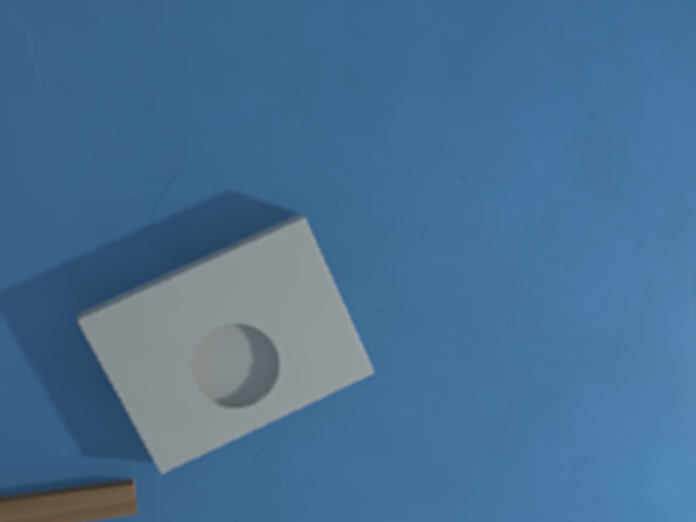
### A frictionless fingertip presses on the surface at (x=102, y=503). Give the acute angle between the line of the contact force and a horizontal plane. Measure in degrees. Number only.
90

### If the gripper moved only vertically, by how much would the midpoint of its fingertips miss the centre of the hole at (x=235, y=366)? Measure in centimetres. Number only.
1.7

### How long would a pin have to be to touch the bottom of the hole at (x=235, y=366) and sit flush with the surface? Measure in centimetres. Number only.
0.6

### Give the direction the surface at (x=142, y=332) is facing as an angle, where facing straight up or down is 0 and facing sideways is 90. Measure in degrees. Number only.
0

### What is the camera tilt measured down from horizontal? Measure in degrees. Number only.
77

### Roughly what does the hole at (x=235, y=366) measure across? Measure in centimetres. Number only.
3.7

